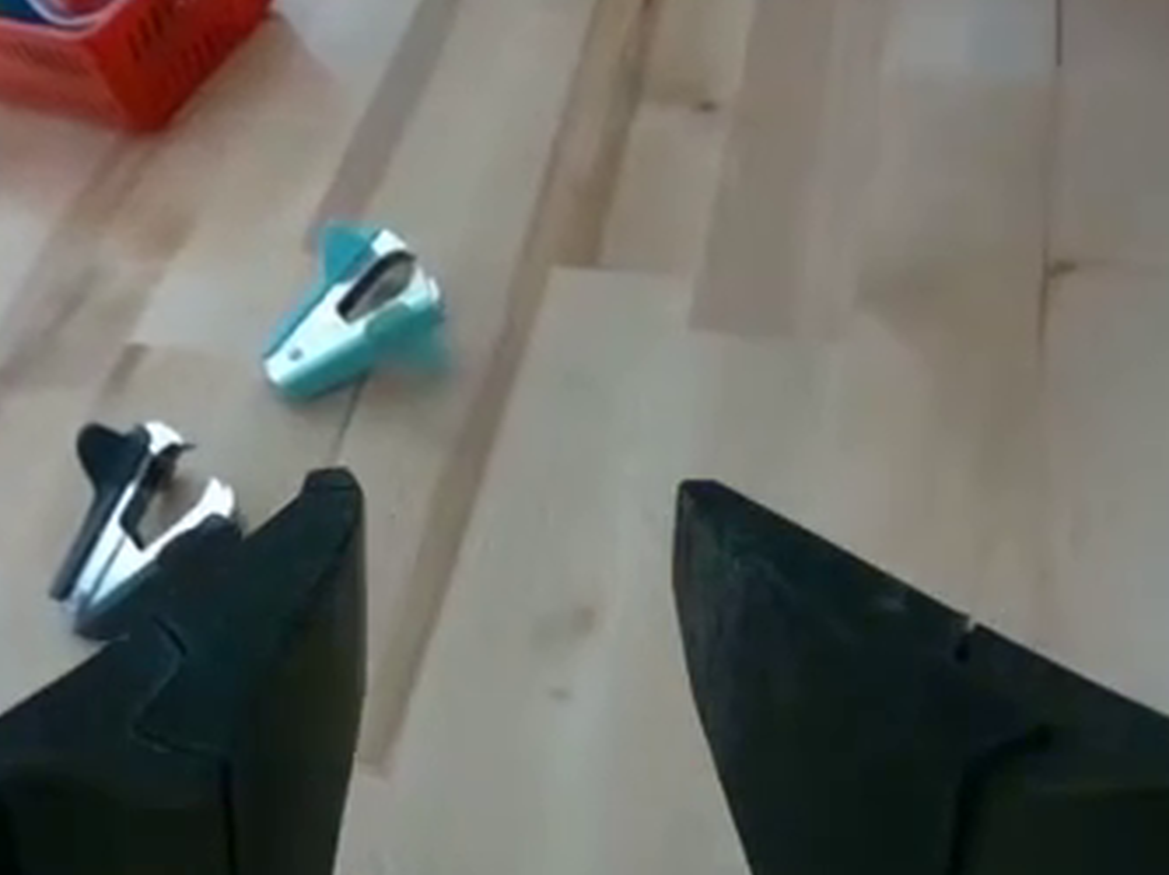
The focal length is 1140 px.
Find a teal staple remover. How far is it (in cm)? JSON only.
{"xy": [358, 323], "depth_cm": 32.1}
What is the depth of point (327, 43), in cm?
44.8
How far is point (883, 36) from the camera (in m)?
0.375
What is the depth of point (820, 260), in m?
0.320
